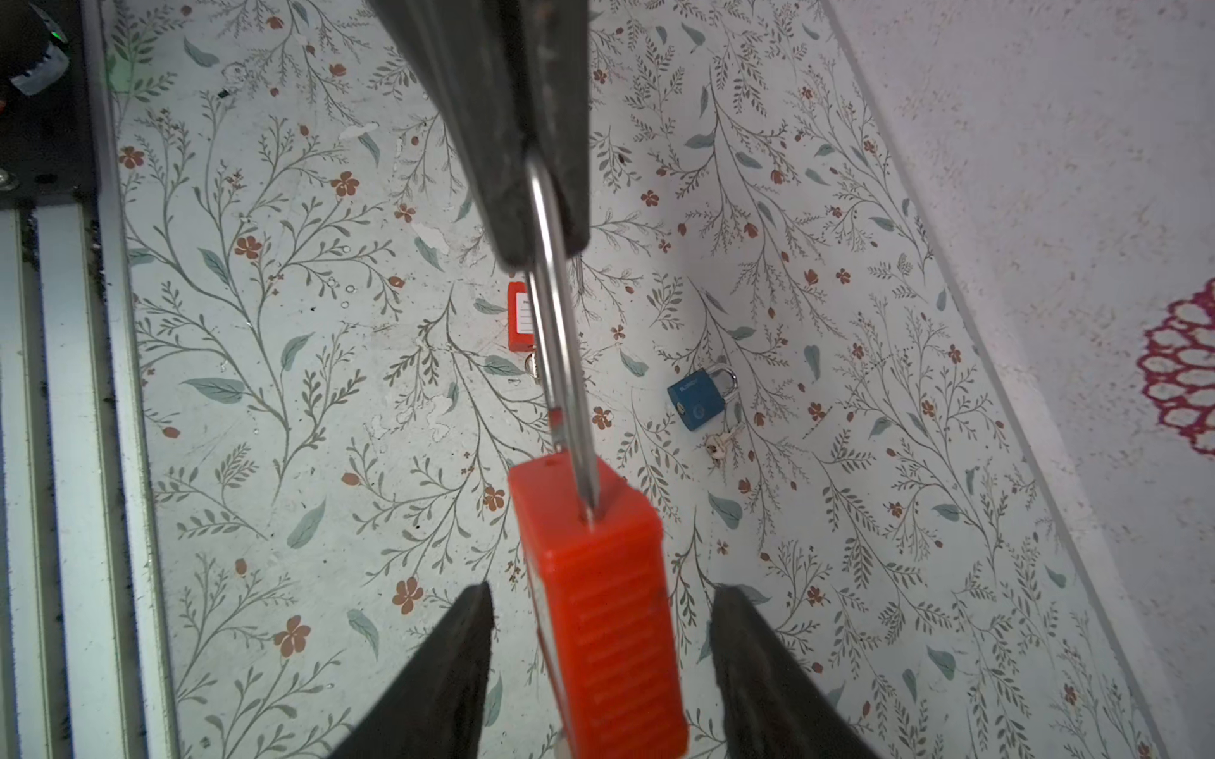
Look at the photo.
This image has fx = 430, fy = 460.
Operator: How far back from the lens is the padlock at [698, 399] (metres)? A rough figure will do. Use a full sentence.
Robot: The range from the camera to the padlock at [698, 399] is 0.34 metres.
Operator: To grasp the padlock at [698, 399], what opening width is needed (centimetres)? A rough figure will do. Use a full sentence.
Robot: From the image, the width of the padlock at [698, 399] is estimated at 4 centimetres.
